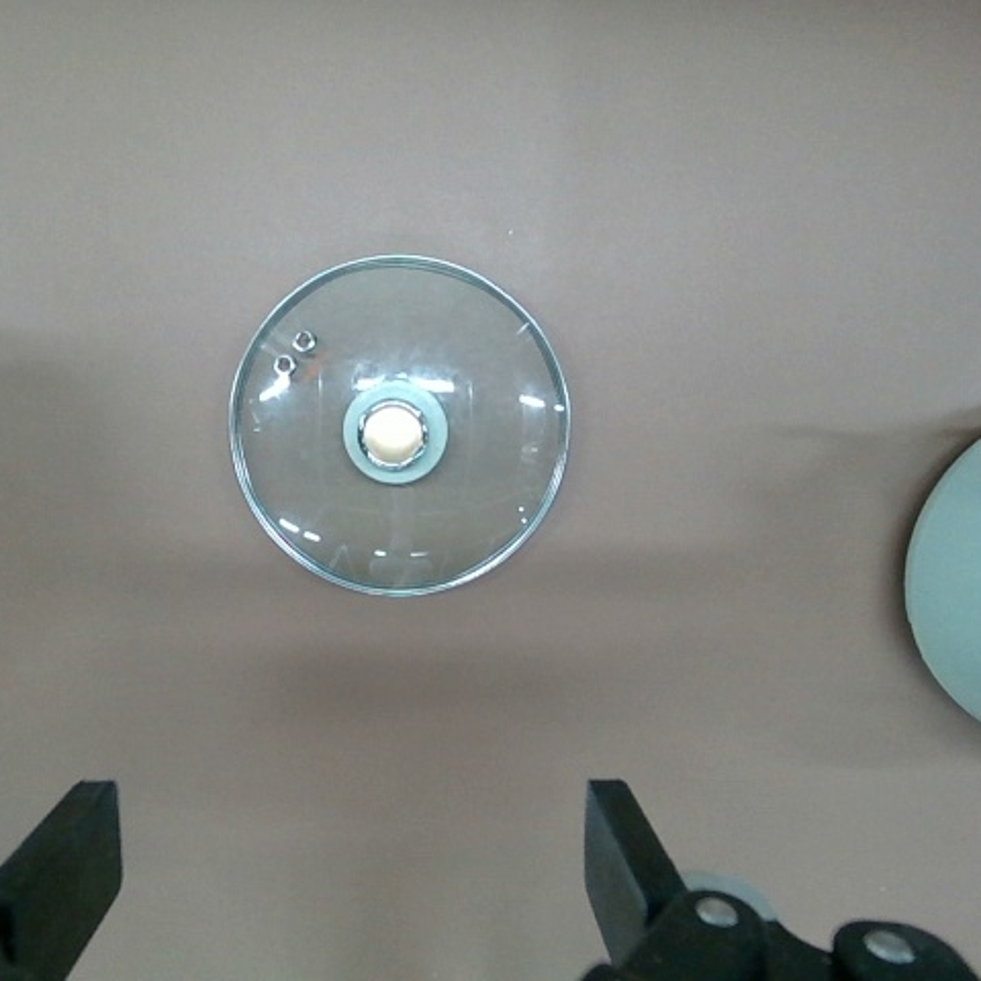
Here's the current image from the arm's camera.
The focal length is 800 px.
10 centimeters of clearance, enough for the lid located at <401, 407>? No
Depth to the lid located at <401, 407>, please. 20.2 inches
